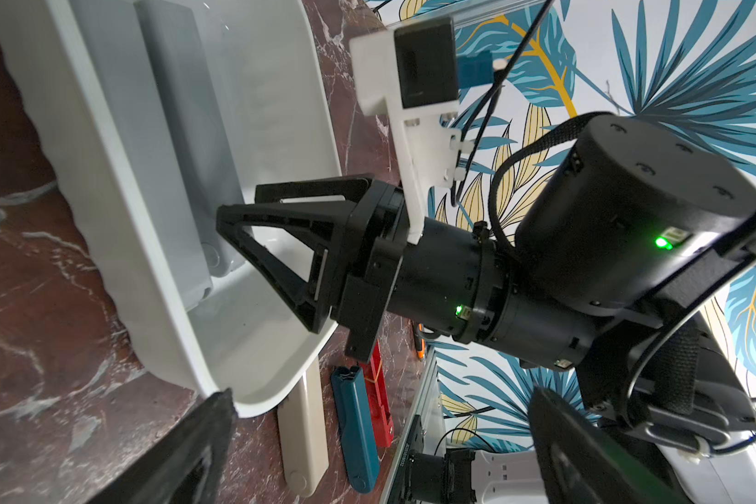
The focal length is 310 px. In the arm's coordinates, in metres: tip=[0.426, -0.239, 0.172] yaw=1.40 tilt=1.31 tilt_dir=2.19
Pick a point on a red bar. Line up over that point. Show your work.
Red bar: at (374, 376)
Going straight down, the gripper lands at: (84, 376)
Gap right in the picture ≈ 0.302 m
Gap up in the picture ≈ -0.038 m
Picture right, in the arm's axes = (cos(yaw), sin(yaw)) = (cos(1.40), sin(1.40)) = (0.170, 0.985)
Picture up, in the arm's axes = (-sin(yaw), cos(yaw)) = (-0.985, 0.170)
Move = gap right · picture right + gap up · picture up = 0.302 · (0.170, 0.985) + (-0.038) · (-0.985, 0.170) = (0.089, 0.291) m
New position = tip + move = (0.426, -0.239) + (0.089, 0.291) = (0.515, 0.052) m
Length of the move = √(0.089² + 0.291²) = 0.304 m
Lined up before the move (within 0.02 m)? 0.304 ≥ 0.02, so no
